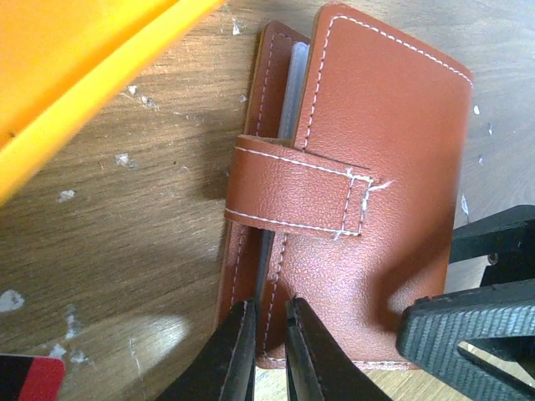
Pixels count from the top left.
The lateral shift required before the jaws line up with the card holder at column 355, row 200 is 1 inch right.
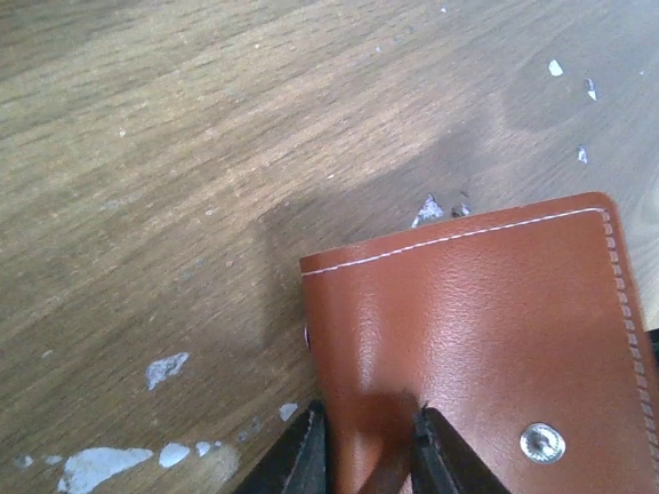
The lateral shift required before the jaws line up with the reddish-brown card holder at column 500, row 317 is 1 inch right.
